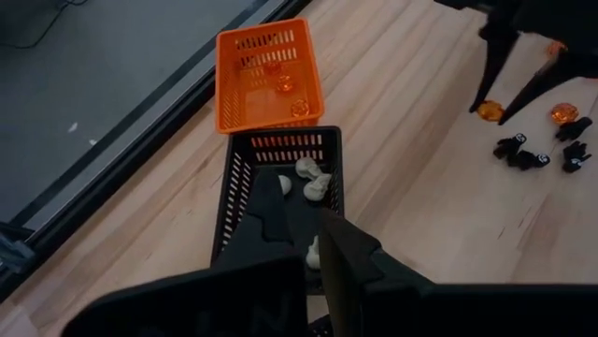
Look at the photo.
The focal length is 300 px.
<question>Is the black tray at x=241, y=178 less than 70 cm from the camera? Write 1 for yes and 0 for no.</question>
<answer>1</answer>
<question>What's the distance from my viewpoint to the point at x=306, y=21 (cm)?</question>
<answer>36.8 cm</answer>
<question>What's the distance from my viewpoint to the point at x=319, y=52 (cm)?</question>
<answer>42.4 cm</answer>
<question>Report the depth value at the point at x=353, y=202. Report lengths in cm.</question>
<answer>32.0 cm</answer>
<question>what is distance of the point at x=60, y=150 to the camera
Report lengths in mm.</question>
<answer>1521 mm</answer>
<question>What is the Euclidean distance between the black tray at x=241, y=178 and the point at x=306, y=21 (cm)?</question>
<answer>20.8 cm</answer>
